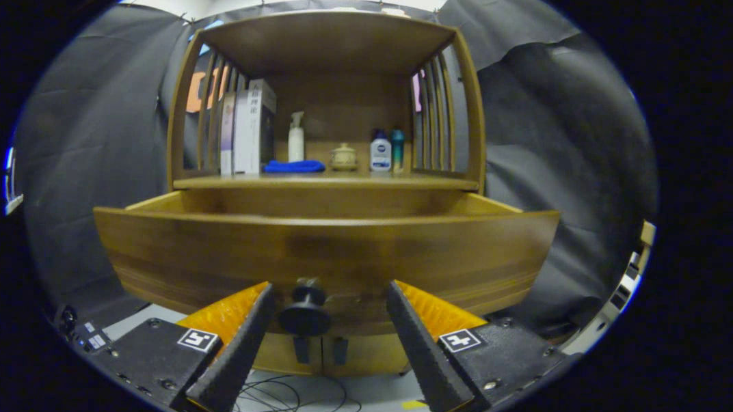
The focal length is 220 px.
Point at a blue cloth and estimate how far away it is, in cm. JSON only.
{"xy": [293, 167], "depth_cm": 51.0}
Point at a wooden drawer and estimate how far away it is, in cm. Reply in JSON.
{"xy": [329, 251], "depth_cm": 14.6}
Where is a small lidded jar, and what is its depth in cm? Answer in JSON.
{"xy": [343, 156], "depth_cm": 57.2}
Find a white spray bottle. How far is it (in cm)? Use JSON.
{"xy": [296, 137], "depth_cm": 59.0}
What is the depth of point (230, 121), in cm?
46.3
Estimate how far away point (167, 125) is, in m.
0.86
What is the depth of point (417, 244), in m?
0.15
